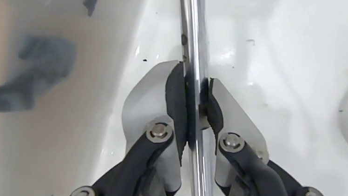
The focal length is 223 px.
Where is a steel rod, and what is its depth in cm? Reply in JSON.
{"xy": [190, 13], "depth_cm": 11.4}
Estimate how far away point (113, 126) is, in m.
0.134
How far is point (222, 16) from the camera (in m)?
0.112
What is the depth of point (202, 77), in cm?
12.3
